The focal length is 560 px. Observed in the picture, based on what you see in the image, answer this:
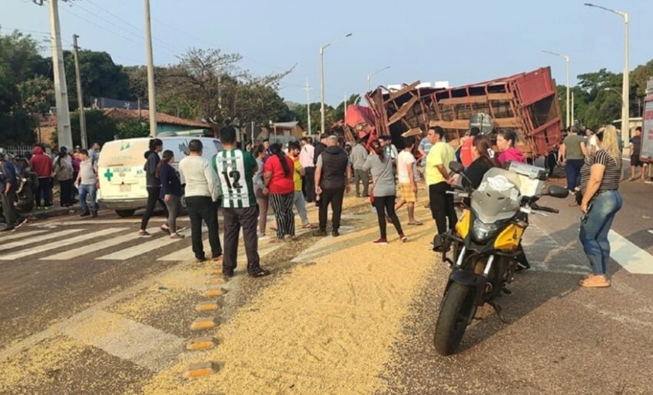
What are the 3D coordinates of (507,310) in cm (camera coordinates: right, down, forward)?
(171, 106, 533)

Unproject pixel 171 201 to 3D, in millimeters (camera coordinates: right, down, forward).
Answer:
(-2633, 72, 9594)

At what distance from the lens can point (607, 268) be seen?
6.81 meters

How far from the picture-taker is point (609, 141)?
232 inches

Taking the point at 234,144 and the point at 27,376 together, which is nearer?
the point at 27,376

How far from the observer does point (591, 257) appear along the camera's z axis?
5.95 metres

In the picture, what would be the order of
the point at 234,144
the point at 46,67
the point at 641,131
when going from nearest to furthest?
the point at 234,144
the point at 641,131
the point at 46,67

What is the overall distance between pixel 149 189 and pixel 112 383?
6.85 metres

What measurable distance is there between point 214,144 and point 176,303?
9.36m

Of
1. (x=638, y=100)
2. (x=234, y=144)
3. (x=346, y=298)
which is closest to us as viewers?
(x=346, y=298)

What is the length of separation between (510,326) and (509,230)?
912mm

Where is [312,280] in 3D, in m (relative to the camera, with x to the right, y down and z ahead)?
(-0.16, 0.95, 6.43)

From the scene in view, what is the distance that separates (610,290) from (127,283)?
547cm

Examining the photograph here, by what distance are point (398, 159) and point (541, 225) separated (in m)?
2.83

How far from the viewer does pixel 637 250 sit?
7746mm

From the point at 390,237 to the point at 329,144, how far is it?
1879mm

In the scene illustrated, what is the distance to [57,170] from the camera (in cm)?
1573

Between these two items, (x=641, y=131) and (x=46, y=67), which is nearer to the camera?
(x=641, y=131)

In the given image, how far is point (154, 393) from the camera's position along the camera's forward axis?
3.77 meters

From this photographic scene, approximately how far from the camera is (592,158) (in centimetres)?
586

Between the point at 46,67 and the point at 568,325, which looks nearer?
the point at 568,325

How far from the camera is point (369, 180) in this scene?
643 inches

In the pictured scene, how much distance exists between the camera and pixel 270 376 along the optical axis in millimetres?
3949
